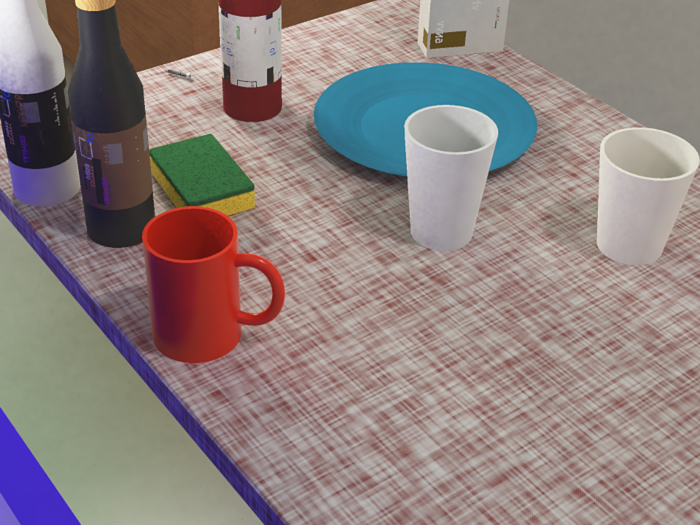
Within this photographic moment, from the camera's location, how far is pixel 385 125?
1167 mm

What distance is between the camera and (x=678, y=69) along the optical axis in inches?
109.30

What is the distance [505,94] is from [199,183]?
0.352 m

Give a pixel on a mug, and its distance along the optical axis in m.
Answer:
[200,287], 0.849 m

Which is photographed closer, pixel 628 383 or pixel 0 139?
pixel 628 383

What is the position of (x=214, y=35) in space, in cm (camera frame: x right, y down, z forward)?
(-25.2, -42.3, 217.6)

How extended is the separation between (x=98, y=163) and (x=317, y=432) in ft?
0.965

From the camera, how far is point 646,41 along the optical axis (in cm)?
288.7

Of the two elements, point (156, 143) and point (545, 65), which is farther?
point (545, 65)

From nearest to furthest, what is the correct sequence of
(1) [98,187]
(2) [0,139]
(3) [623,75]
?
(1) [98,187], (2) [0,139], (3) [623,75]

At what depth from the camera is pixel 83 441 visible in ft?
5.859

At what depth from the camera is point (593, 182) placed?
1103mm

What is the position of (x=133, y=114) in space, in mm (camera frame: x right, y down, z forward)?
(-174, -118, 935)

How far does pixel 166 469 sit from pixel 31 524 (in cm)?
129.6

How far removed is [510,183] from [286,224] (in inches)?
8.64

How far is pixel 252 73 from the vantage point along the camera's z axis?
1.138 m

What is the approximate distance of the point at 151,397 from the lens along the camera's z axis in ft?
6.119

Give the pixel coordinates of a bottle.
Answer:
(109, 131)

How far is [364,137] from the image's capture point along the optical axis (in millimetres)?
1147
